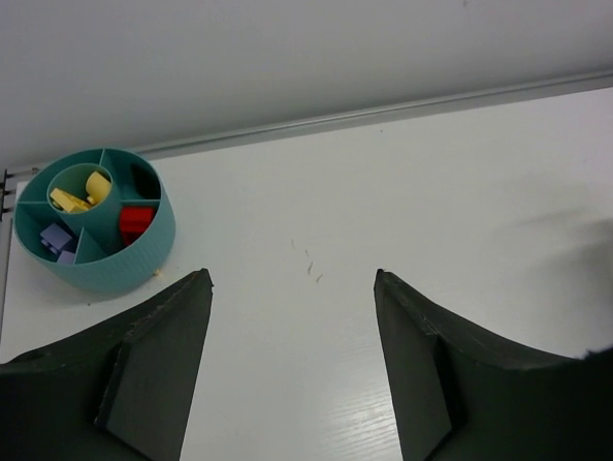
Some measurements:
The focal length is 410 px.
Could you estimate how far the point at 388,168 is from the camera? 0.584 metres
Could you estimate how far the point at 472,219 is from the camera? 0.546 metres
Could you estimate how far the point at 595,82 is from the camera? 0.724 metres
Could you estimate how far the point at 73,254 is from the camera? 0.428 metres
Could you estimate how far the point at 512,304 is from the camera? 0.486 metres
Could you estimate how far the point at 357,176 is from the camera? 0.574 metres
